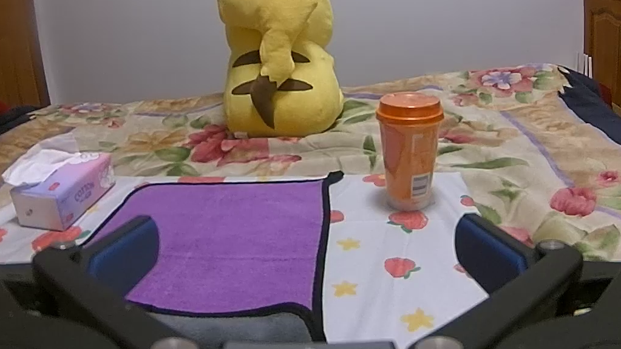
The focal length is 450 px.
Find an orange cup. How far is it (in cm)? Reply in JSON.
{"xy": [410, 118], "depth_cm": 50.7}
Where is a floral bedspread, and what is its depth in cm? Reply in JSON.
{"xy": [541, 173], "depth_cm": 63.1}
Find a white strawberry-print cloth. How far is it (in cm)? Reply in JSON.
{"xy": [396, 283], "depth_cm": 40.8}
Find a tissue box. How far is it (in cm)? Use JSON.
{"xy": [52, 203], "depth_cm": 51.6}
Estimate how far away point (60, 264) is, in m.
0.076
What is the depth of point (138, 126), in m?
1.044
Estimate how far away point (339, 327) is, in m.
0.355
